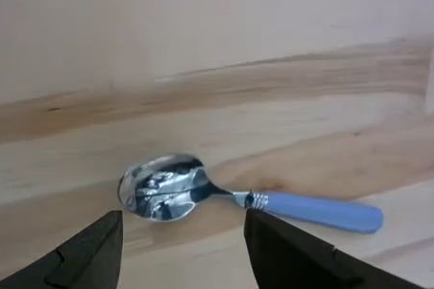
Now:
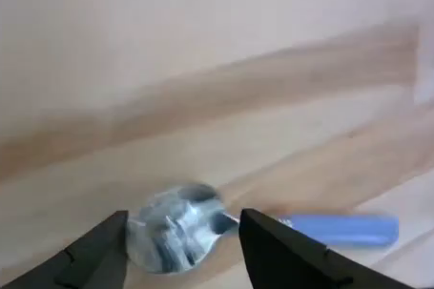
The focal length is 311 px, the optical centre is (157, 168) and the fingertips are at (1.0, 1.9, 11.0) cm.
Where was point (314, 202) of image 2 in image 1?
[312, 188]
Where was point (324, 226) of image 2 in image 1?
[311, 207]
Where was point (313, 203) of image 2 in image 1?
[311, 188]
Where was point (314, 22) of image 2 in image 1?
[329, 34]
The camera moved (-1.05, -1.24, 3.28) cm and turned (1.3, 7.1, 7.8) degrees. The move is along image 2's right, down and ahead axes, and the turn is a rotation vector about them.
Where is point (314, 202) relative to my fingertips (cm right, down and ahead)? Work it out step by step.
In image 1: (312, 188)
Lens distortion: small
Corrected for the turn = (312, 188) rotated by (-1.3, -7.1, -7.8) degrees = (268, 176)
Parallax in x = 268 - 314 = -46 px
Pixels from centre = 268 - 157 = 111 px
Depth = (focal length * move right - pixels from centre * move ahead) / parallax = (311 * (-1.05) - 111 * 3.28) / (-46) = (-326.55 - 364.08) / (-46) = -690.63 / (-46) = 15.0 cm
Right of the camera = (x - centre x) * depth / focal length = (314 - 157) * 15.0 / 311 = 7.6 cm
Down from the camera = (y - centre y) * depth / focal length = (202 - 168) * 15.0 / 311 = 1.6 cm
From the fingertips = (right, down, depth) - fingertips = (7.6, 1.6, 15.0) - (1.0, 1.9, 11.0) = (6.6, -0.3, 4.0) cm
Is that point where the fingertips would close? no
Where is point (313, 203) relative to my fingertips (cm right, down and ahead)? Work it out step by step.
In image 1: (311, 188)
Lens distortion: small
Corrected for the turn = (311, 188) rotated by (-1.3, -7.1, -7.8) degrees = (267, 176)
Parallax in x = 267 - 313 = -46 px
Pixels from centre = 267 - 157 = 110 px
Depth = (focal length * move right - pixels from centre * move ahead) / parallax = (311 * (-1.05) - 110 * 3.28) / (-46) = (-326.55 - 360.8) / (-46) = -687.35 / (-46) = 14.9 cm
Right of the camera = (x - centre x) * depth / focal length = (313 - 157) * 14.9 / 311 = 7.5 cm
Down from the camera = (y - centre y) * depth / focal length = (203 - 168) * 14.9 / 311 = 1.7 cm
From the fingertips = (right, down, depth) - fingertips = (7.5, 1.7, 14.9) - (1.0, 1.9, 11.0) = (6.5, -0.2, 3.9) cm
Is that point where the fingertips would close? no
